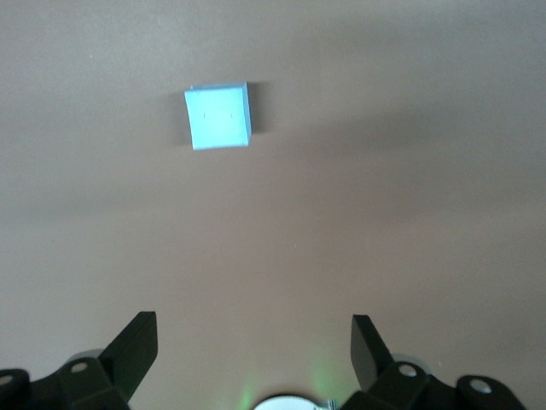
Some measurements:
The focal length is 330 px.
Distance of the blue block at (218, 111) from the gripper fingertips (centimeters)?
24.1 cm
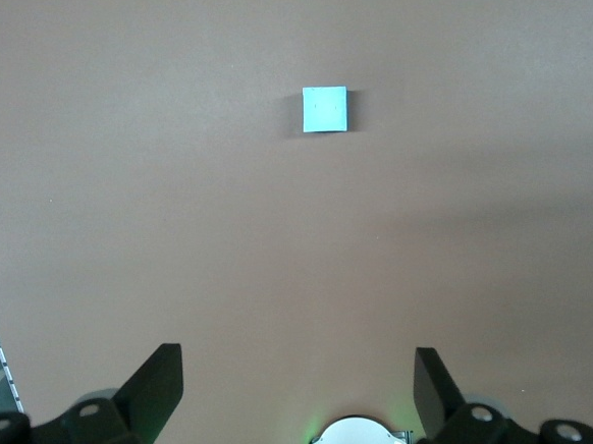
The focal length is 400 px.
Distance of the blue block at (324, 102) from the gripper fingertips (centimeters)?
43.5 cm
